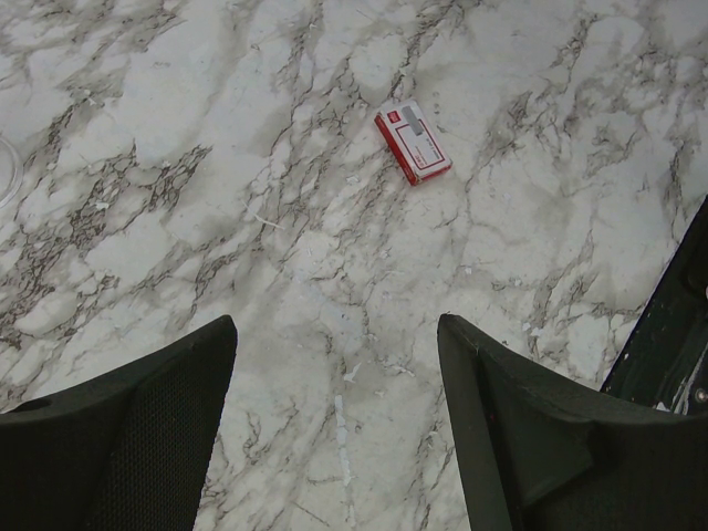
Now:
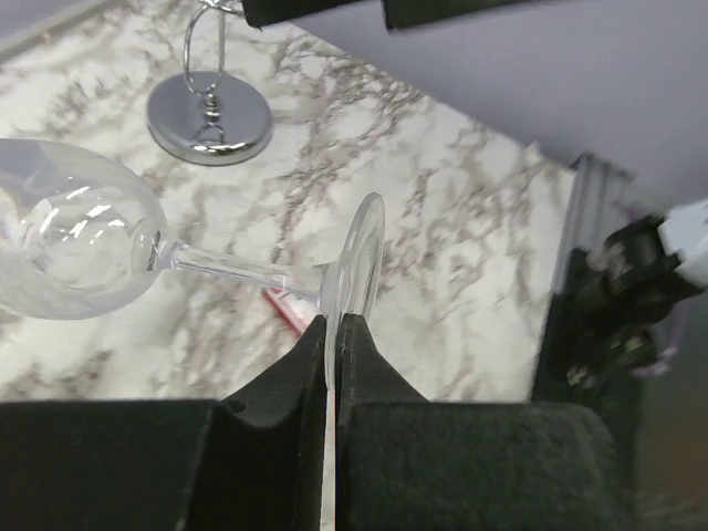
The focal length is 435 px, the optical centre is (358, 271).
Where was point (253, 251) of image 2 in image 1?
[372, 72]
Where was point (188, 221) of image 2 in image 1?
[304, 21]
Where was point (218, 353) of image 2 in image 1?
[319, 176]
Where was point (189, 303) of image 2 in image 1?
[295, 116]
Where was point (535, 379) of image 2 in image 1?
[662, 286]
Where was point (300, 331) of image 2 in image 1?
[413, 173]
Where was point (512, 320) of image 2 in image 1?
[652, 215]
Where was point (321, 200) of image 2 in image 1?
[458, 27]
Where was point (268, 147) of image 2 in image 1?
out of view
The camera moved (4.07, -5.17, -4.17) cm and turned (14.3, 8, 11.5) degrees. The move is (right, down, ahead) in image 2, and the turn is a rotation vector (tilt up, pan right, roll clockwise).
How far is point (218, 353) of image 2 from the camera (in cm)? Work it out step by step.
Match in image 1: (319, 176)
Lens distortion: small
With the camera's turn undone = (319, 176) rotated by (-14.3, -8, -11.5) degrees = (251, 300)
Parallax in y = 300 − 353 = -53 px
Pixels from centre = 300 − 271 = 29 px
Depth = (focal length × move down − pixels from centre × move ahead) ÷ parallax = (435 × (-5.17) − 29 × (-4.17)) ÷ (-53) = (-2248.95 − (-120.93)) ÷ (-53) = -2128.02 ÷ (-53) = 40.2 cm
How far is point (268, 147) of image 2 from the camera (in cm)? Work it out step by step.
Match in image 1: out of view, so can't triangulate
Depth by eye ≈ 54.0 cm
